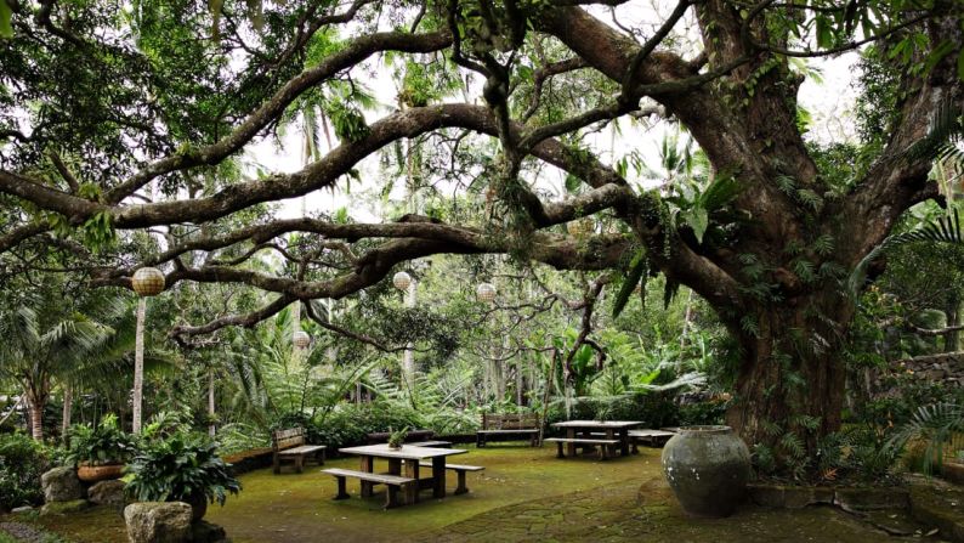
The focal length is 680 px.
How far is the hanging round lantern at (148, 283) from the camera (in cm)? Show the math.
Opposite edges: (131, 281), (165, 281)
Actual size: about 33.4 cm
Size in pixels = 165 - 131 = 34 px
Depth = focal length * actual size / size in pixels = 680 * 33.4 / 34 = 668.0 cm
